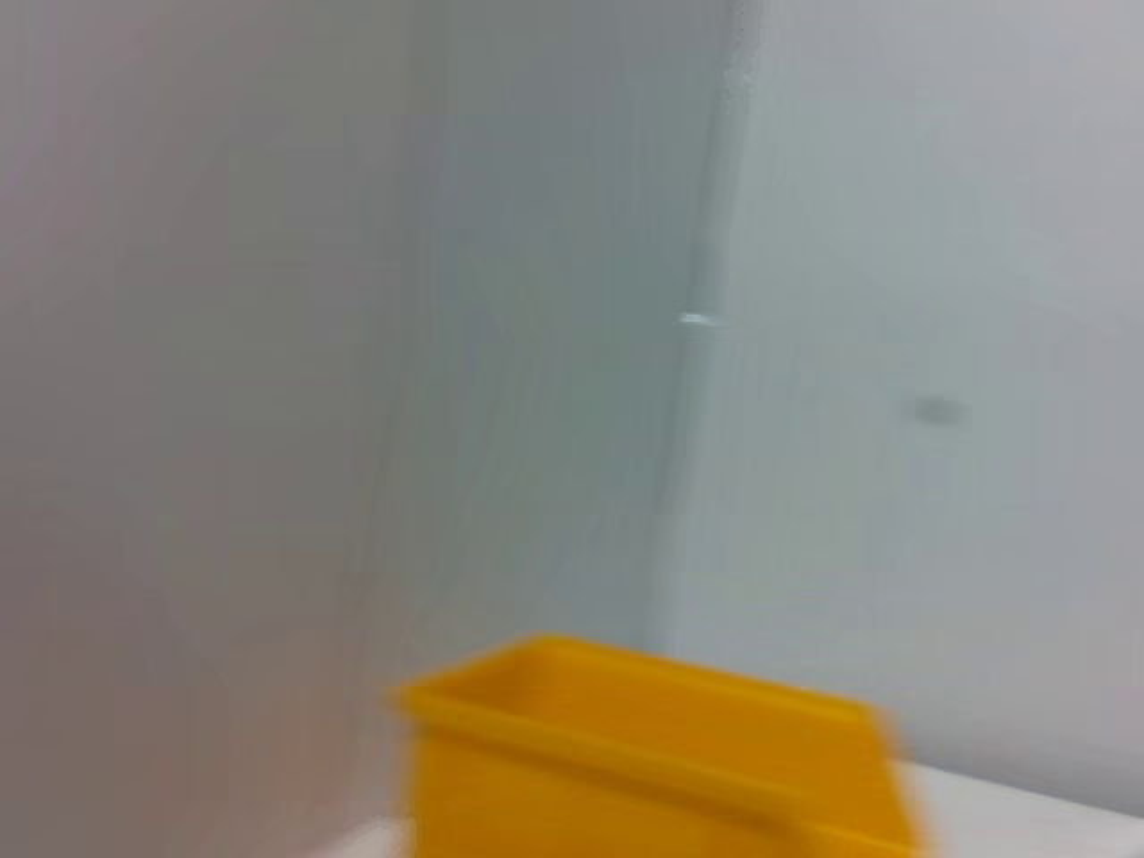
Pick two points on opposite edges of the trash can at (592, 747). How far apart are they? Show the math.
True size ≈ 22.4 cm
Opposite edges: (413, 747), (889, 747)
Apparent size = 889 - 413 = 476 px
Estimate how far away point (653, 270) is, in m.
0.837
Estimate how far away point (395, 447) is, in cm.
59.3
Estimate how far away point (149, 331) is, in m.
0.445
